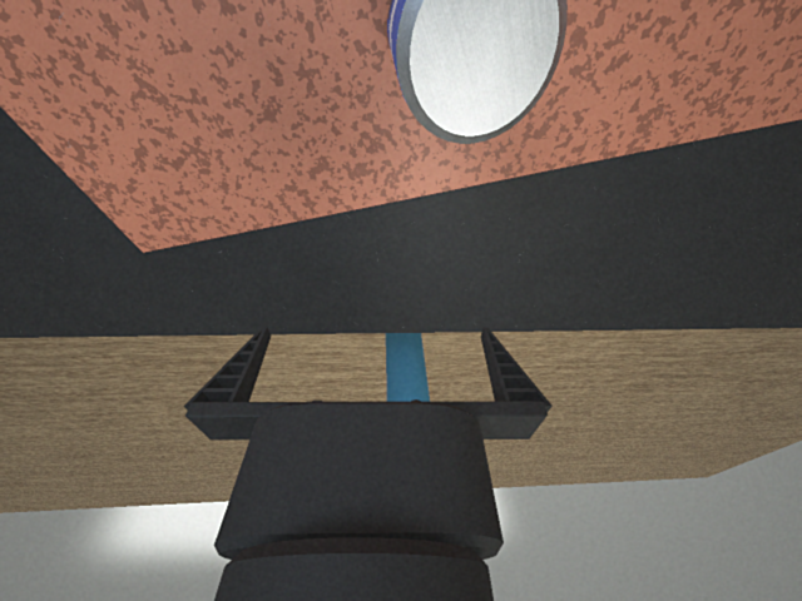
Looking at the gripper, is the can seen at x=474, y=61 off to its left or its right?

Right, no doubt.

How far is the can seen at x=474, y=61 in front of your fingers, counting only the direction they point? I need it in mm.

20 millimeters from the fingertips.

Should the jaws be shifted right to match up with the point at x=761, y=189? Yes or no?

yes

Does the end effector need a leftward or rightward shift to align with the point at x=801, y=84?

Right!

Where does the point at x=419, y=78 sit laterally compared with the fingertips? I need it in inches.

0.7 inches right, approximately.

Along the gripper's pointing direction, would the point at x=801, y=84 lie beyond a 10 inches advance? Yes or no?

no

